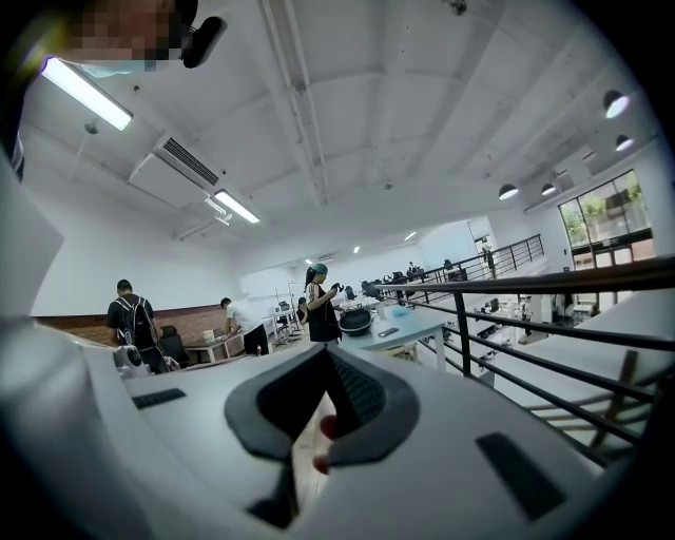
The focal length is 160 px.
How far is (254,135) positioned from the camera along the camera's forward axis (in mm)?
1717

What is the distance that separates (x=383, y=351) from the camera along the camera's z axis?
1014 mm

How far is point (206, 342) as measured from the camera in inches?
85.54

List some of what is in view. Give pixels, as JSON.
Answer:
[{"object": "backpack", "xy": [130, 321]}, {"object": "cap", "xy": [319, 269]}]

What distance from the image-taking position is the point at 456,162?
314.7 cm

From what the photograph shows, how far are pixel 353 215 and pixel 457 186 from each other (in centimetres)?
331.1

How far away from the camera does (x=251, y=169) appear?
227.3 cm

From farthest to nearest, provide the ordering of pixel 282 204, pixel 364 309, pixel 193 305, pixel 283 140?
pixel 282 204, pixel 193 305, pixel 283 140, pixel 364 309

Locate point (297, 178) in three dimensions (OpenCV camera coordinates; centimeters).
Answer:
(-59.6, -179.2, 285.7)

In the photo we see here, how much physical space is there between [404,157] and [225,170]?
3.61 metres

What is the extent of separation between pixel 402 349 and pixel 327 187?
3.33 m

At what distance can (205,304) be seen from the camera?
2.86m

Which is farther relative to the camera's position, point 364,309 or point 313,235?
point 313,235

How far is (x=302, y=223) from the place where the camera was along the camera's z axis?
13.081 feet

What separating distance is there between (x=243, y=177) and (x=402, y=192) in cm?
375.4

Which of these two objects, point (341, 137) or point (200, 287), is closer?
point (341, 137)

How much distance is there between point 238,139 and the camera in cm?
168.1

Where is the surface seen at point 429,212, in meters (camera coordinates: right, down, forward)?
(2.737, -1.549, 3.741)
